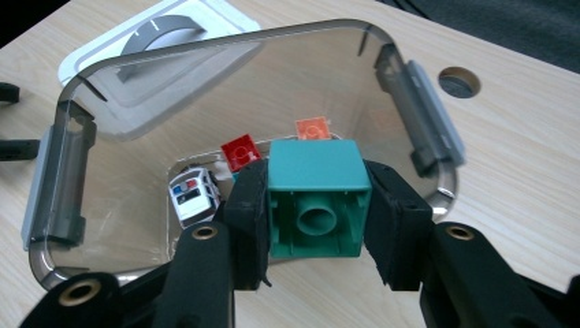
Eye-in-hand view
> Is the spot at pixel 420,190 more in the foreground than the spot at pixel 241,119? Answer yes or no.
Yes
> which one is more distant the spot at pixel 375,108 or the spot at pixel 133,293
The spot at pixel 375,108
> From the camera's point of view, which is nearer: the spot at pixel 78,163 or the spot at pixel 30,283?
The spot at pixel 78,163
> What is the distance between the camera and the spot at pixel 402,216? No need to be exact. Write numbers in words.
Three inches
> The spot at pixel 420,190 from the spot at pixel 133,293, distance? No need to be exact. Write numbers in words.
Seven inches
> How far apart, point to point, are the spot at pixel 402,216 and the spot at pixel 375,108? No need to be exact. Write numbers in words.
Seven inches
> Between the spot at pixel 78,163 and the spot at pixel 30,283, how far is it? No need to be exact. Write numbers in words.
Seven inches
